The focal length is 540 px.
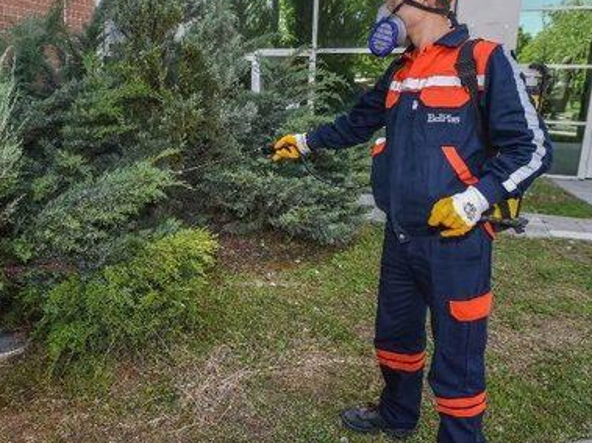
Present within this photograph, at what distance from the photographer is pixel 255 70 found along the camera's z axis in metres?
7.55

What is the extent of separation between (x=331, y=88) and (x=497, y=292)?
4.67m

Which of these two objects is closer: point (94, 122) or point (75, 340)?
point (75, 340)

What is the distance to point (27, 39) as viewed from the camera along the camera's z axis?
388 cm

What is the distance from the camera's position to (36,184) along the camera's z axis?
2994mm

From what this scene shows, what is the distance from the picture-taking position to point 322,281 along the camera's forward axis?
14.7 ft

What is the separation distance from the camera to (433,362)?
2390 millimetres

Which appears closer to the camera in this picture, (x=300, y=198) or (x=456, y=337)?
(x=456, y=337)

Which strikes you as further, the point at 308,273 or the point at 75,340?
the point at 308,273

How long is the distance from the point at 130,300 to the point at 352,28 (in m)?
7.01

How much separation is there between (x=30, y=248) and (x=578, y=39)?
940 cm

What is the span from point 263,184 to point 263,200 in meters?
0.22

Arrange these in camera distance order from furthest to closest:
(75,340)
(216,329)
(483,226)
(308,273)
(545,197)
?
(545,197), (308,273), (216,329), (75,340), (483,226)

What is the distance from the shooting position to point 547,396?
324cm

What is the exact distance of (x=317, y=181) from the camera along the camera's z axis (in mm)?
5046

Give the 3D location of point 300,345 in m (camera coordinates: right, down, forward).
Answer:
(0.02, 0.78, 3.49)

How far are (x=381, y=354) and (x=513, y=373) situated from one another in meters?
1.18

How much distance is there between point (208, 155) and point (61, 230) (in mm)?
1839

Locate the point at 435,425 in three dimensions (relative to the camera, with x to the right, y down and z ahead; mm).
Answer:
(679, 1018, 2895)

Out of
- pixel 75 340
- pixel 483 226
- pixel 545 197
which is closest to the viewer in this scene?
pixel 483 226

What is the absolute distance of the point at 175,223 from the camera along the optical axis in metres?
3.48

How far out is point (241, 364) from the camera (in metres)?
3.20

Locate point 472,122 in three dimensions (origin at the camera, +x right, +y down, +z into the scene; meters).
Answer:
(0.67, -0.39, 2.17)
